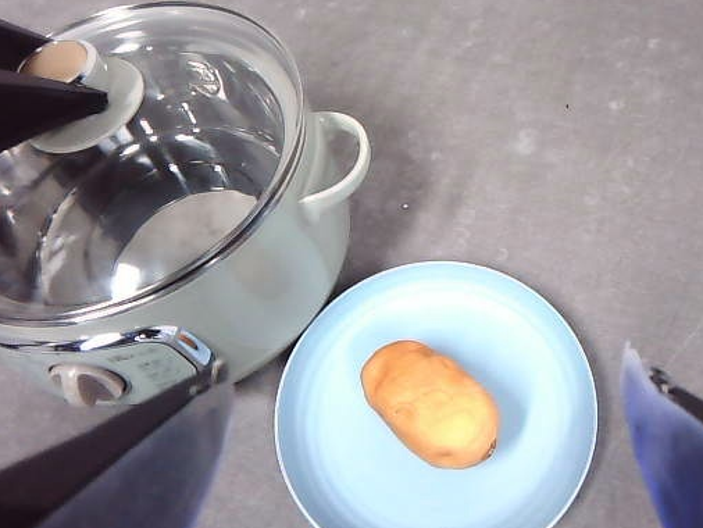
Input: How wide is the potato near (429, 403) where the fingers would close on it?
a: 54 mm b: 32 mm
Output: a
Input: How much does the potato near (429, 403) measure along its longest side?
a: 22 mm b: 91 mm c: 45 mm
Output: b
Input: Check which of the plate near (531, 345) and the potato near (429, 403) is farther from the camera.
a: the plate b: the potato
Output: a
